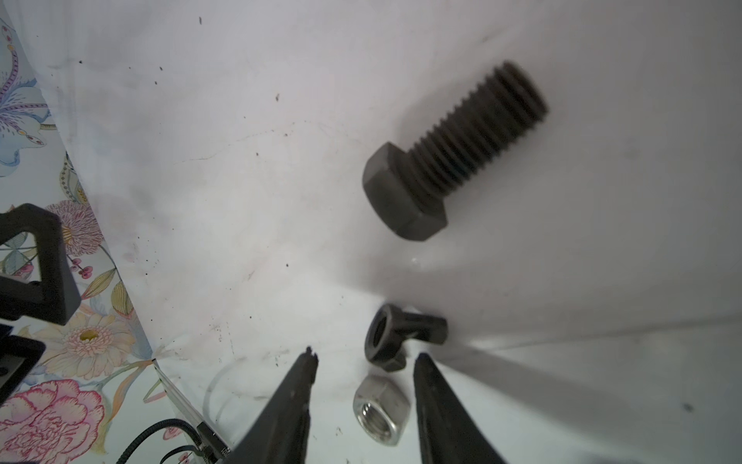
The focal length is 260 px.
How far away does the black winged nut at column 418, row 333 sit from the point where this was shot (mm)? No need to be exact.
89 millimeters

Does the shiny silver hex nut at column 381, row 414 measure less than 10 millimeters from side to side?
Nope

How far from the black winged nut at column 418, row 333 is the black hex-head bolt at column 449, row 161 (mm)? No need to be exact.
58 millimeters

How far back from the lens is the shiny silver hex nut at column 381, row 414 (mm)? No need to be exact.
110 millimeters

